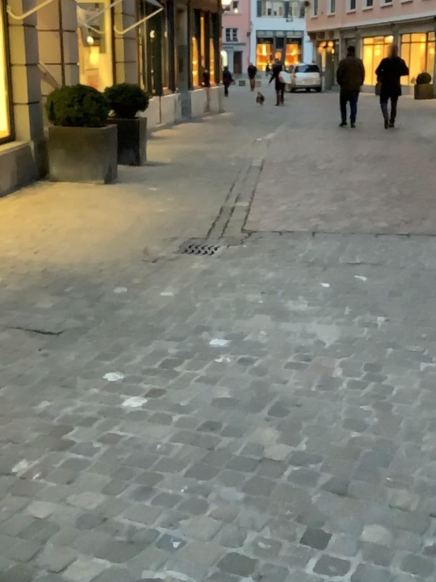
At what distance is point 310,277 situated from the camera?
4.93 m

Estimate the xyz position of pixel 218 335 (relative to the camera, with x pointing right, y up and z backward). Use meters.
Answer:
(0.00, -0.21, -3.98)

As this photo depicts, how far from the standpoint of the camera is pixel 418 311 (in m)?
4.31

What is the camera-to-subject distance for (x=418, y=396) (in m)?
3.27

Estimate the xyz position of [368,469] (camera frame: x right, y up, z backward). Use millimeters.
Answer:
(490, -578, -2710)

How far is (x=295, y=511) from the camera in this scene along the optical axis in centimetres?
247

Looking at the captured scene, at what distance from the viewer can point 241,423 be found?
3.05m

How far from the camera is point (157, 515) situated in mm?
2456

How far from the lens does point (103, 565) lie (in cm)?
223

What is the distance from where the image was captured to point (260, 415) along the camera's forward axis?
10.2ft

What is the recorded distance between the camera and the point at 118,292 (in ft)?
15.3

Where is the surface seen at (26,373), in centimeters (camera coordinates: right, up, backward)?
(-82, -35, -358)
